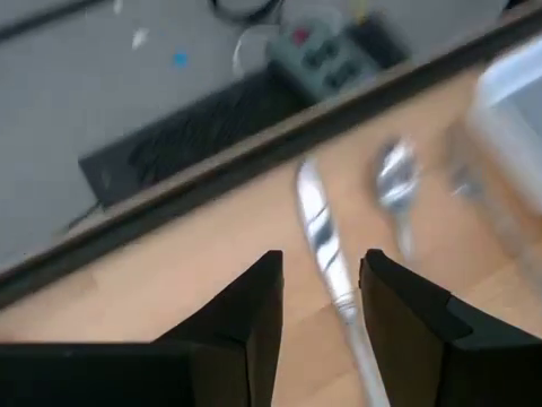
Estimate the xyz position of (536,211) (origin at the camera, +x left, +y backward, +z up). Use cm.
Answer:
(-21.7, -28.6, -0.7)

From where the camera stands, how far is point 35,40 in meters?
1.34

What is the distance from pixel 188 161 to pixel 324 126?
34.4cm

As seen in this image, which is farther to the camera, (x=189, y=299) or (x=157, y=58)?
(x=157, y=58)

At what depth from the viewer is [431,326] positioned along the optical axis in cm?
6.3

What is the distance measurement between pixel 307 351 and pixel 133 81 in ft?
4.15

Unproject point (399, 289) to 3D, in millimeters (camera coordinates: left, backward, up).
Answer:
(-28, -77, -19)

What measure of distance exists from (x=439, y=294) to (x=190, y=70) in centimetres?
136.3

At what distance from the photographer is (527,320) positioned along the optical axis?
0.866ft

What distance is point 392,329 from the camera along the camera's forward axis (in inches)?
3.16

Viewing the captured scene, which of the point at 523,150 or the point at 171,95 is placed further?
the point at 171,95

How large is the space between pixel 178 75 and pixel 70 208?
572 mm

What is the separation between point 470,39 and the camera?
0.30 meters

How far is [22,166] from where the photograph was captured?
121.1 centimetres

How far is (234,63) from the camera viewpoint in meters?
1.31

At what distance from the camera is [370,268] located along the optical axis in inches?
3.68

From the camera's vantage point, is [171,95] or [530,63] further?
[171,95]

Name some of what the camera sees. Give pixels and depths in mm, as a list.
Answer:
- knife [322, 244]: 276 mm
